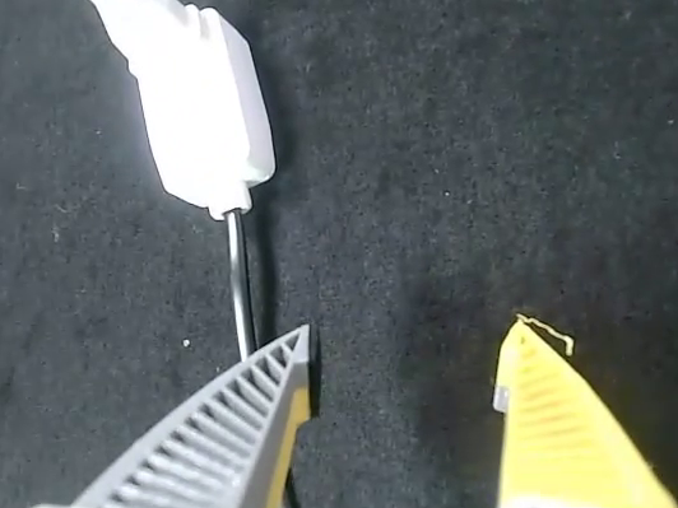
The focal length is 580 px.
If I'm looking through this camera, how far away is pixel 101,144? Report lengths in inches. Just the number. 7.4
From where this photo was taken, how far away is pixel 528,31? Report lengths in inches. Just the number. 5.6
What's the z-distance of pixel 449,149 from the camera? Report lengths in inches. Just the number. 5.7
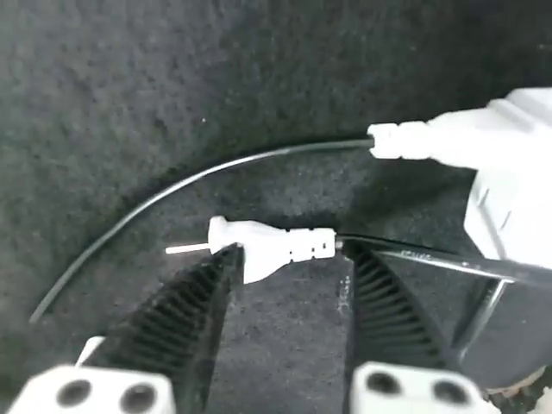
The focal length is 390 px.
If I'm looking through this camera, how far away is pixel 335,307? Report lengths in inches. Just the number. 5.7
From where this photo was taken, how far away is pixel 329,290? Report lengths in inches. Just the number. 5.5
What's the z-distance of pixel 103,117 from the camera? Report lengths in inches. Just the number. 3.7
